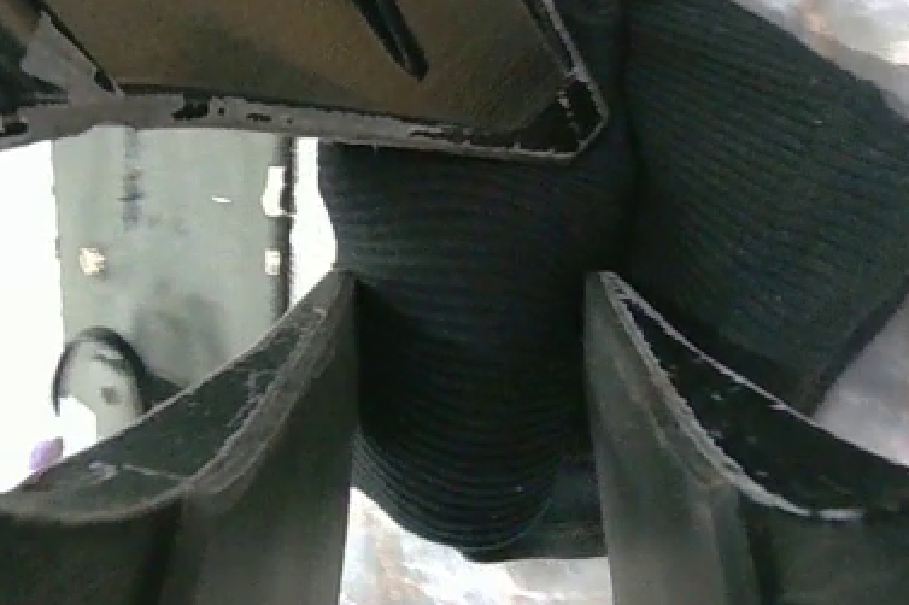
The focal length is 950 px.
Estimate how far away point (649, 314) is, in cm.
12.4
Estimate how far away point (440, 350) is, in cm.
13.7
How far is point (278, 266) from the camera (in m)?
0.231
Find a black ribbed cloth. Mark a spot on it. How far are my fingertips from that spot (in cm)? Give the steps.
Where the fingertips would meet: pixel (475, 300), depth ≈ 14.9 cm
Black ribbed cloth: pixel (758, 189), depth ≈ 13.4 cm
Forward = object depth - fingertip depth = 13.4 - 14.9 = -1.5 cm
Right of the fingertips ≈ 4.0 cm
Down from the fingertips ≈ -1.8 cm
Straight-line distance = √(forward² + right² + down²) = √((-1.5)² + 4.0² + (-1.8)²) = 4.6 cm
